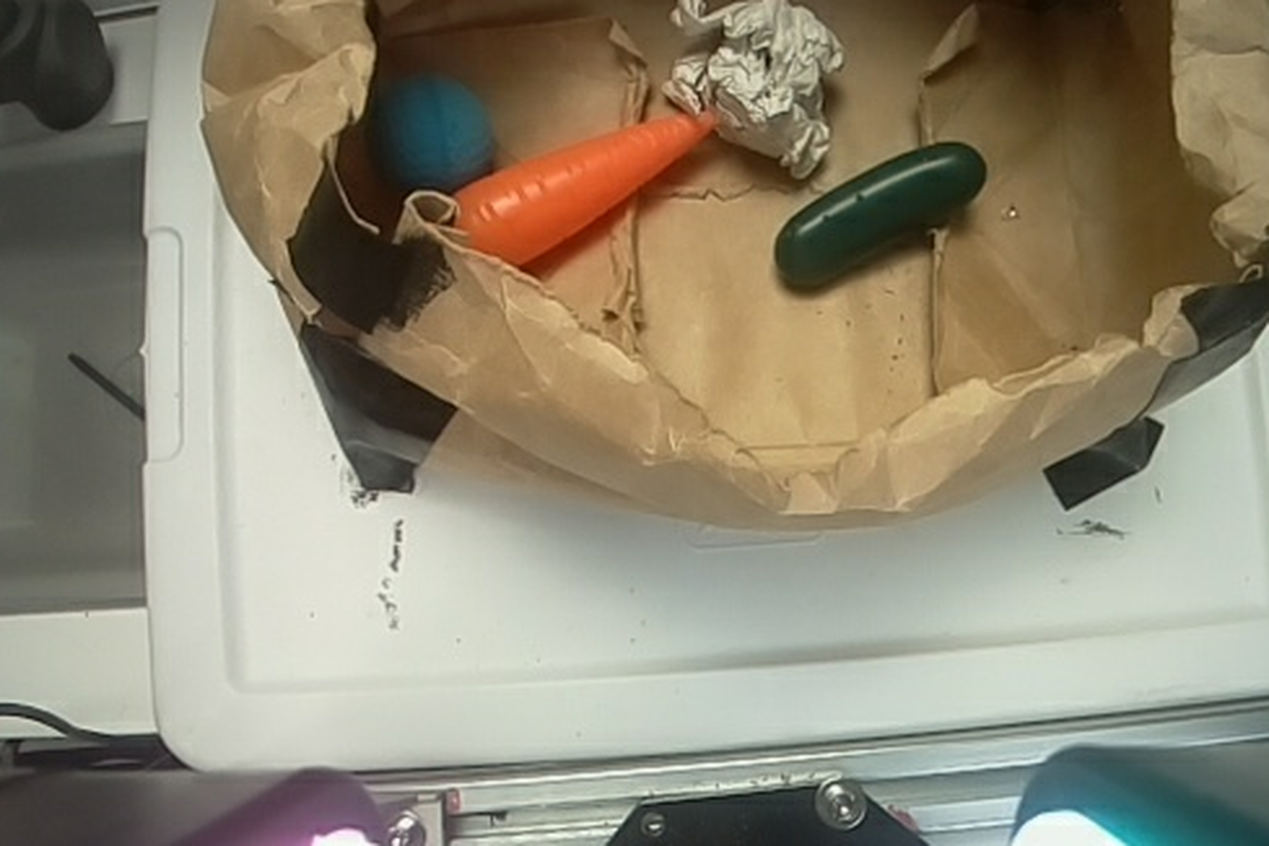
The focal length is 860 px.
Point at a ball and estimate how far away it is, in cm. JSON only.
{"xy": [432, 131], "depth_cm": 27.4}
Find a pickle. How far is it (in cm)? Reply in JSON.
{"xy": [881, 214], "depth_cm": 26.9}
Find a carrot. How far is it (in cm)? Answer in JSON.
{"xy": [577, 188], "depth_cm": 27.7}
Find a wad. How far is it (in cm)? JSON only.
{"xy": [761, 73], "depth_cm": 26.3}
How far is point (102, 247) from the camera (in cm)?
33.2
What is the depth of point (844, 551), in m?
0.298
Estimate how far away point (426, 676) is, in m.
0.296
